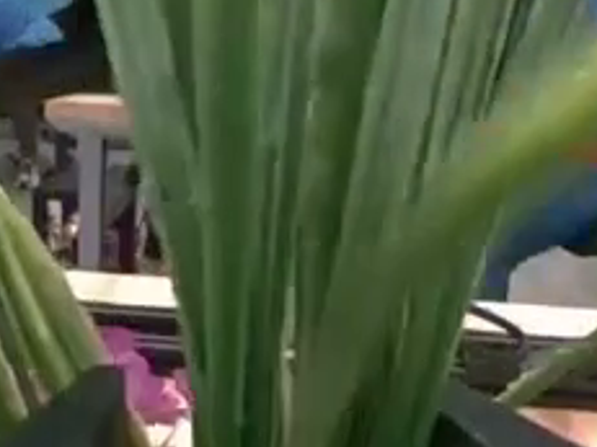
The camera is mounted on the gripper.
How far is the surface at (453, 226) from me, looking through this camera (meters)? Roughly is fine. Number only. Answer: 0.08
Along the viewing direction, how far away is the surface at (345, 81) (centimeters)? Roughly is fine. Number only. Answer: 8
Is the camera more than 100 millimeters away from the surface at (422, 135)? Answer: No
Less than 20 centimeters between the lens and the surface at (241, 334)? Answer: Yes
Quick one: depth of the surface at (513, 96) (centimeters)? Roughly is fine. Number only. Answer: 8
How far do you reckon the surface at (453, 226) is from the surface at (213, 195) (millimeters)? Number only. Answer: 23
